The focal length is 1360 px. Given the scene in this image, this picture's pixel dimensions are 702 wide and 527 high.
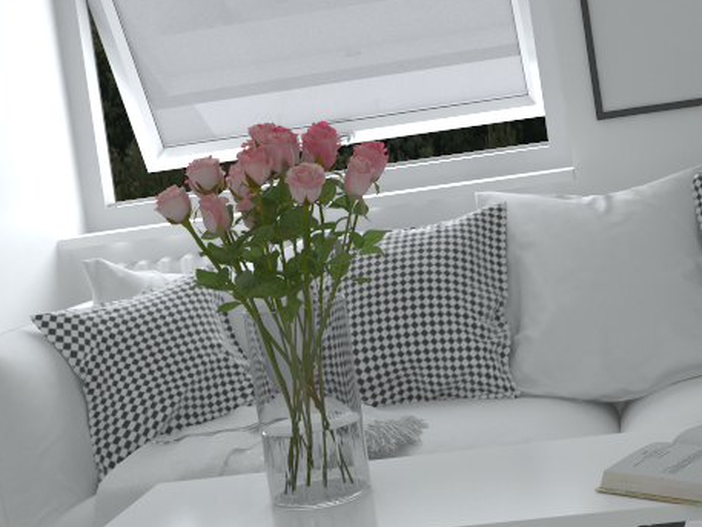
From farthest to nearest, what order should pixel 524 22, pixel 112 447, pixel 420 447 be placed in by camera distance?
1. pixel 524 22
2. pixel 112 447
3. pixel 420 447

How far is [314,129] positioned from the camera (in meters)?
2.23

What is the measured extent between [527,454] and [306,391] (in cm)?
41

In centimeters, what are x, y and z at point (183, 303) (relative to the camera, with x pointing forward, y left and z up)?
(318, 38, -9)

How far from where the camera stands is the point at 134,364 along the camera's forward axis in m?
3.05

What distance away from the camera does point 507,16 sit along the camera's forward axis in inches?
155

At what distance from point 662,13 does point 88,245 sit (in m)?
1.67

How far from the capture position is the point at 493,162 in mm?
3752

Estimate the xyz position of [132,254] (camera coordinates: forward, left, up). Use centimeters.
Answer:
(385, 60, 3)

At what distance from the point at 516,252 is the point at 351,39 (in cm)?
112

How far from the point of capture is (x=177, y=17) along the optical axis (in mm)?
4066

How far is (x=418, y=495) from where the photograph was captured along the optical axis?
212 cm

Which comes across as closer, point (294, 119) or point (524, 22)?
point (524, 22)

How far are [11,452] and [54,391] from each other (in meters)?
0.17

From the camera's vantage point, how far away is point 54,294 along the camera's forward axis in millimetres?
3755

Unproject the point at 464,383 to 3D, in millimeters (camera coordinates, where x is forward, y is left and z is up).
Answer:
(3109, -259, -270)

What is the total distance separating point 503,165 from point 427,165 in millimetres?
211

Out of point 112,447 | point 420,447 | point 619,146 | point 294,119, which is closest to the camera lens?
point 420,447

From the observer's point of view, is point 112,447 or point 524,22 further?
point 524,22

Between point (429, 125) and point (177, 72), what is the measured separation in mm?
788

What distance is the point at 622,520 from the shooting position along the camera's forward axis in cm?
187

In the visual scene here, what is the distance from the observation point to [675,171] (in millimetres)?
3524
